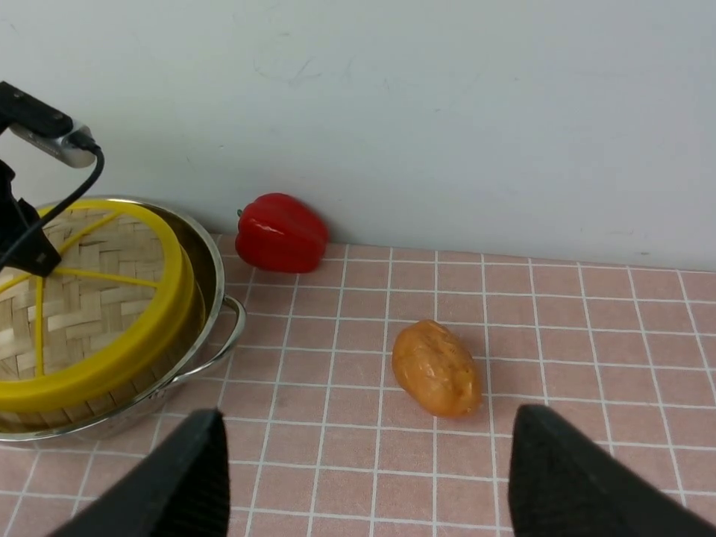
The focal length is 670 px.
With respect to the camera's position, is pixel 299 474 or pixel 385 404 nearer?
pixel 299 474

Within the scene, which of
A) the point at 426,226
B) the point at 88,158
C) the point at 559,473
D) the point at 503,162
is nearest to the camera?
the point at 559,473

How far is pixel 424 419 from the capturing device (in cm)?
58.6

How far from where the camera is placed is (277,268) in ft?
2.279

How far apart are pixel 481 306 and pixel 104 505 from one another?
1.987 ft

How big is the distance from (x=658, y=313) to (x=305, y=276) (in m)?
0.348

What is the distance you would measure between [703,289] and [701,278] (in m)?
0.014

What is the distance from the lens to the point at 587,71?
563 millimetres

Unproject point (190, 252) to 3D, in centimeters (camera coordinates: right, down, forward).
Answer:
(-16.1, -1.5, 64.8)

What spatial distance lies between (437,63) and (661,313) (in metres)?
0.322

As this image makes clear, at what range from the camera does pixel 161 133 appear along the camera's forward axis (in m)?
0.670

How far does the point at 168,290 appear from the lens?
569 mm

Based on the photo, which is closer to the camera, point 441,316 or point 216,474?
point 216,474

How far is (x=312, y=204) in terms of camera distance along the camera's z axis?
2.345 ft

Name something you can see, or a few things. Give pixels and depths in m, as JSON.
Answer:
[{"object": "pot", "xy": [212, 262], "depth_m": 0.632}]

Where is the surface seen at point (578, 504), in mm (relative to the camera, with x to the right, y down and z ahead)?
(29, 31, 88)

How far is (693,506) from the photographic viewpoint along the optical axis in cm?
52.7

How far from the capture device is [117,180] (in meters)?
0.726
